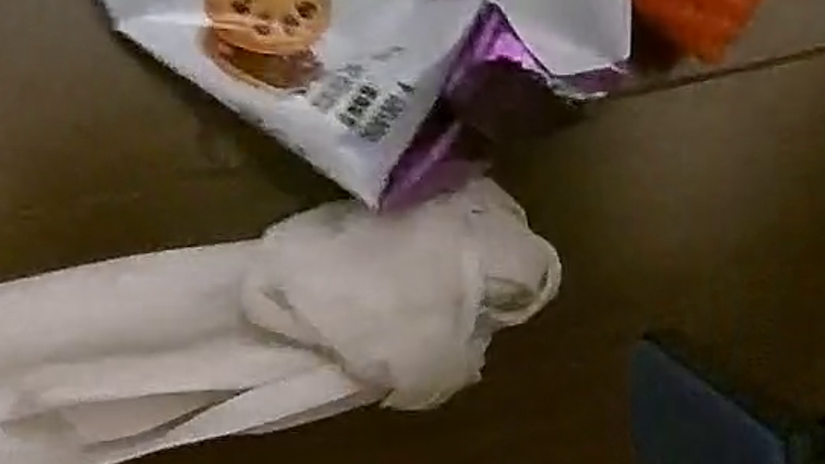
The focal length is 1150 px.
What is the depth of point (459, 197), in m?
0.238
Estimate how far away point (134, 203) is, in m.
0.244
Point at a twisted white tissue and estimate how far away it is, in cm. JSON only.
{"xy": [122, 359], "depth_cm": 22.8}
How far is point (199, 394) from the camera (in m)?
0.229
